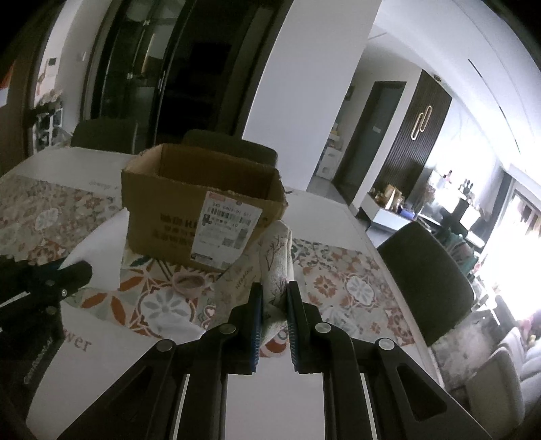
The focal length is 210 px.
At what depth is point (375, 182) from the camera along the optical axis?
2446mm

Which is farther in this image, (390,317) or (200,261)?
(390,317)

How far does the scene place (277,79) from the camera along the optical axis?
1.123 meters

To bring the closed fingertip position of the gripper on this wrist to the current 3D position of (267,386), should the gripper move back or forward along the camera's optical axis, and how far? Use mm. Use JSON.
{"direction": "forward", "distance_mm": 82}

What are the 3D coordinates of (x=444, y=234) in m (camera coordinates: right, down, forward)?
(1.184, 0.009, 1.088)

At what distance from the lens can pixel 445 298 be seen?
0.381 metres

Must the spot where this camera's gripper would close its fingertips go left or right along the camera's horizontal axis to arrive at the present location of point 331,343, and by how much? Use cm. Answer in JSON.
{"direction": "right", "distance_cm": 1.9}

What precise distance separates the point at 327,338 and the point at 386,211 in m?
2.534

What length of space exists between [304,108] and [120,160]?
1.209 meters

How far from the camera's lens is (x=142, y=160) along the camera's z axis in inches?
10.60

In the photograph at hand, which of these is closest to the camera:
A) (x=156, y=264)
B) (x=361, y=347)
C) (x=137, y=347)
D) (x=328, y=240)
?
(x=361, y=347)

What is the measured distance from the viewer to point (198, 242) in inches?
11.47

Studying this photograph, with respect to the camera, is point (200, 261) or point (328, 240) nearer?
point (200, 261)

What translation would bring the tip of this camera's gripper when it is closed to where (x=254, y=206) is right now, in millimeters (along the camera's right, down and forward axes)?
(-25, -70, 132)

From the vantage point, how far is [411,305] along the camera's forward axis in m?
0.439

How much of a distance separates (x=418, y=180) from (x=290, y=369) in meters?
3.122

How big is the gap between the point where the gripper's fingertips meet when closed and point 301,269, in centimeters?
29.2

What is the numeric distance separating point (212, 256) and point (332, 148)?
3560mm

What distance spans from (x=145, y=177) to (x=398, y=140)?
2763 mm

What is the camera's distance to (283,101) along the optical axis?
1.227 meters

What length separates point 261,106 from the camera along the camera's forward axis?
123.8 centimetres

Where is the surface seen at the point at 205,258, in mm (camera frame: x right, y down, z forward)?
(-106, 39, 311)

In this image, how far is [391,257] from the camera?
1.882 ft

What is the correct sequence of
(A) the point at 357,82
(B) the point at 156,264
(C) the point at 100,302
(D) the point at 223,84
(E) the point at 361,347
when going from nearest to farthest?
(E) the point at 361,347
(C) the point at 100,302
(B) the point at 156,264
(D) the point at 223,84
(A) the point at 357,82

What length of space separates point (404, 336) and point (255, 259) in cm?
39.9

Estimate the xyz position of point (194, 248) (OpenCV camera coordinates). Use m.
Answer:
(-0.119, 0.024, 0.298)

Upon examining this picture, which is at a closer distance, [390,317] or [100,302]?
[100,302]
